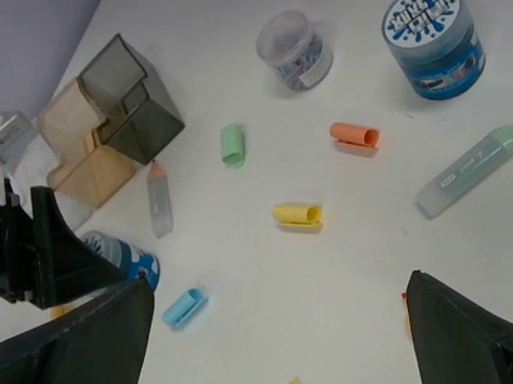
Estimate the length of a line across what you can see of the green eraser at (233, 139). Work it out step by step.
Physical size ~ 4.4 cm
Edges: (233, 124), (233, 165)
Size in the image = 165 - 124 = 41 px
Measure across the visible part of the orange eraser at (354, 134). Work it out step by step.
Physical size ~ 4.2 cm
Edges: (331, 130), (378, 139)
Size in the image = sqrt((378 - 331)**2 + (139 - 130)**2) = 48 px
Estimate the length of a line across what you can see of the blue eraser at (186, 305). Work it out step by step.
Physical size ~ 4.4 cm
Edges: (167, 324), (200, 292)
Size in the image = sqrt((200 - 167)**2 + (324 - 292)**2) = 46 px
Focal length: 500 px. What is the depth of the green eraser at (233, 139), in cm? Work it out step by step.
Distance from the camera = focal length * physical size / size in the image = 500 * 4.4 / 41 = 53.7 cm
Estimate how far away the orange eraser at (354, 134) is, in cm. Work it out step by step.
Distance from the camera = focal length * physical size / size in the image = 500 * 4.2 / 48 = 43.8 cm
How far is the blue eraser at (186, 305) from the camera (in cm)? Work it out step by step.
Distance from the camera = focal length * physical size / size in the image = 500 * 4.4 / 46 = 47.8 cm
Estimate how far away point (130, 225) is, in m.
0.576
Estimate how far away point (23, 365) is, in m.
0.082
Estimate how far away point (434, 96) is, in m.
0.411
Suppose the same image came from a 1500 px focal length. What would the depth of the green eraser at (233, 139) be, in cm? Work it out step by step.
Distance from the camera = focal length * physical size / size in the image = 1500 * 4.4 / 41 = 161.0 cm
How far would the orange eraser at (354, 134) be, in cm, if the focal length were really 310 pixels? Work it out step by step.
Distance from the camera = focal length * physical size / size in the image = 310 * 4.2 / 48 = 27.1 cm
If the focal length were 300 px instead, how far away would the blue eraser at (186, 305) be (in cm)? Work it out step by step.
Distance from the camera = focal length * physical size / size in the image = 300 * 4.4 / 46 = 28.7 cm
